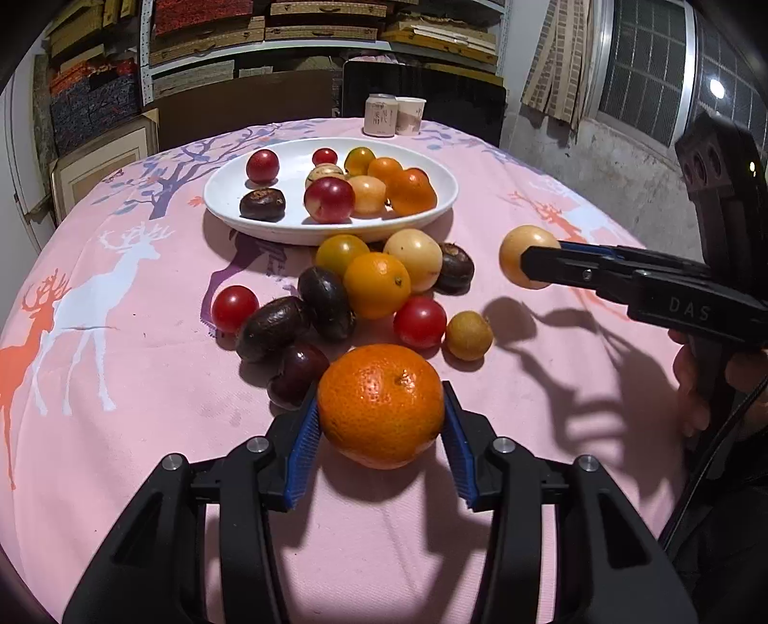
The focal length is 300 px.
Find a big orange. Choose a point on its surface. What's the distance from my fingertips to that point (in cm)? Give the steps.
Where the fingertips would meet: pixel (379, 393), depth ≈ 13.1 cm
Big orange: pixel (379, 397), depth ≈ 8.9 cm
Ahead = object depth − fingertip depth = 8.9 − 13.1 = -4.2 cm
Right of the fingertips ≈ 0.0 cm
Down from the fingertips ≈ -1.0 cm
Distance = √(ahead² + right² + down²) = √((-4.2)² + 0.0² + (-1.0)²) = 4.3 cm
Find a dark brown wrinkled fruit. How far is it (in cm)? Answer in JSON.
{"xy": [262, 204], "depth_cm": 22.2}
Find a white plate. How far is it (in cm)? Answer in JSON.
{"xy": [228, 185], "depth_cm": 26.4}
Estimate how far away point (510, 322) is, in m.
0.189
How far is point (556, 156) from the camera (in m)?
1.256
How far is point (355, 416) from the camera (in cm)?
8.7
